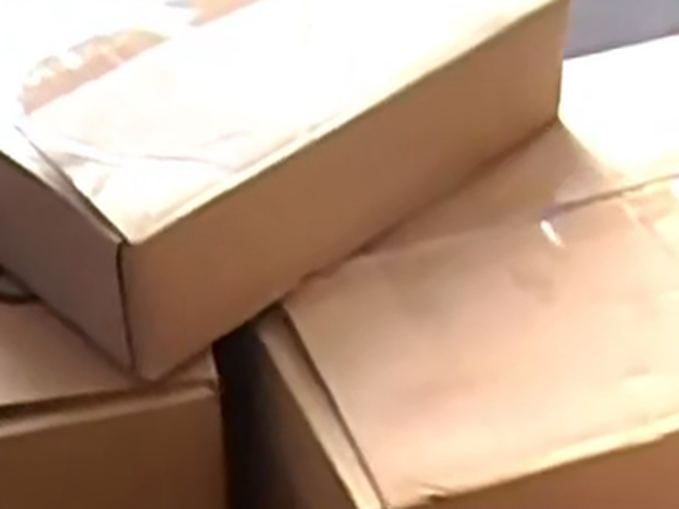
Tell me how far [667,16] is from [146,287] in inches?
28.50

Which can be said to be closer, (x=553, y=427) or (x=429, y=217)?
(x=553, y=427)

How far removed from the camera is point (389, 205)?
64.1 centimetres

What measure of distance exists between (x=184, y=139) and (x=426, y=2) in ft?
0.506

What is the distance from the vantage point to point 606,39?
1167mm

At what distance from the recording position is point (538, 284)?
626 millimetres

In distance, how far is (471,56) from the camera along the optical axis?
2.077 feet

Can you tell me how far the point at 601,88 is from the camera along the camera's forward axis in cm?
70.3

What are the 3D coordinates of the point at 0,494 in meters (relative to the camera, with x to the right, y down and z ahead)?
(-0.151, 0.107, 0.580)

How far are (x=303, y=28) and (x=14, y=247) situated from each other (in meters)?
0.170

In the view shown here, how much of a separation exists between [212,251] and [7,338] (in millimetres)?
113

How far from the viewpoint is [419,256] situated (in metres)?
0.637

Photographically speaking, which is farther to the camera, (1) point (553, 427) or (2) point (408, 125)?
(2) point (408, 125)

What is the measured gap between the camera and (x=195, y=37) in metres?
0.598

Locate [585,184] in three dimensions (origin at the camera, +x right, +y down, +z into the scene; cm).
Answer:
(11.7, -3.4, 66.4)

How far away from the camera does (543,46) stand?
670 millimetres

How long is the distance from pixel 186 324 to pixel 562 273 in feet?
0.579

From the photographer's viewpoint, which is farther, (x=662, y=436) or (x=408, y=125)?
(x=408, y=125)

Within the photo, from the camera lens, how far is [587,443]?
558mm

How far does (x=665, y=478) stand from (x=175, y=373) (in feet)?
0.694

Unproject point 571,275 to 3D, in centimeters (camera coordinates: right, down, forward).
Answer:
(10.5, 1.0, 63.0)
